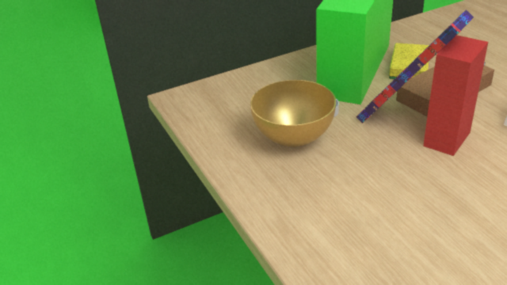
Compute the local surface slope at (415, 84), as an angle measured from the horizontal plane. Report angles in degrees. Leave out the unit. 0
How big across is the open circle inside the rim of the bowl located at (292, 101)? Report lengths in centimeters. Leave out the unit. 13.6
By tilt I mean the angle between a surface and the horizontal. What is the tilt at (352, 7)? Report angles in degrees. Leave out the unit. 0
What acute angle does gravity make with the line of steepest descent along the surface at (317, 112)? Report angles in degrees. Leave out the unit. 37
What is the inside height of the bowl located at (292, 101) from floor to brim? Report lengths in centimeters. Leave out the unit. 6.9
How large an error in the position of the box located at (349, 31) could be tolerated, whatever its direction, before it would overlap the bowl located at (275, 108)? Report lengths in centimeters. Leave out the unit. 6.3
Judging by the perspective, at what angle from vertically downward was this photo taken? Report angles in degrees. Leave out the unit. 54
